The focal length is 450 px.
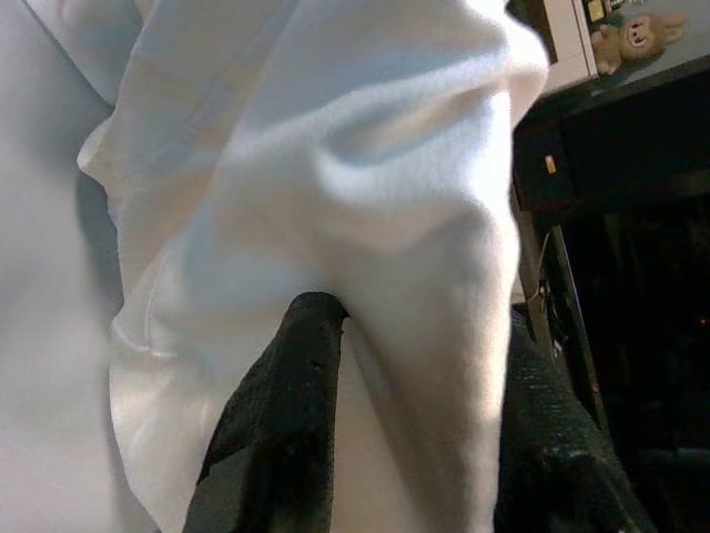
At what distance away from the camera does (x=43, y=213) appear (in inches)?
7.11

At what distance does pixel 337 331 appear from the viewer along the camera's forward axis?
0.077 meters

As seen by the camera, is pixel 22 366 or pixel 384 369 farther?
pixel 22 366

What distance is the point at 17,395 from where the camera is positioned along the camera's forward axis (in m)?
0.163

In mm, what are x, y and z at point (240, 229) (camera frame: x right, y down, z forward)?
(-26, -7, 104)

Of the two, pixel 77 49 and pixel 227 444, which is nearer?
pixel 227 444

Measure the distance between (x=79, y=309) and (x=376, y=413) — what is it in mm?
151

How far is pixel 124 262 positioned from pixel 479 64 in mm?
163

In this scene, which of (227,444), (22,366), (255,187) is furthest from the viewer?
(22,366)

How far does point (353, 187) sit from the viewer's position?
0.253 ft

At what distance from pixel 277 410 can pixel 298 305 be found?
0.081 feet

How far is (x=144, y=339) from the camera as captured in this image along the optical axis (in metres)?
0.166

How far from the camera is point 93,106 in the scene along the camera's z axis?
0.204 meters

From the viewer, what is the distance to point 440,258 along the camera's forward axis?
64mm

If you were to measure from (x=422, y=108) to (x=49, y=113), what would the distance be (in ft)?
0.623

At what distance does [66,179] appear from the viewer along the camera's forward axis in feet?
0.621

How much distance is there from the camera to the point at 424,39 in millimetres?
69

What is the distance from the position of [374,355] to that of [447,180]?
0.035 metres

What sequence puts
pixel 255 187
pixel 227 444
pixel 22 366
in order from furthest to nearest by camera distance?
pixel 22 366 > pixel 255 187 > pixel 227 444

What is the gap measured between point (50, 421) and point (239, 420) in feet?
0.485

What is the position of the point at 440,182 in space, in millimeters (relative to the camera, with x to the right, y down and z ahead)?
(13, -11, 64)

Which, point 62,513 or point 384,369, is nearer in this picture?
point 384,369

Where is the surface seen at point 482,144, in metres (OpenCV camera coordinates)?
(0.018, -0.016, 0.063)
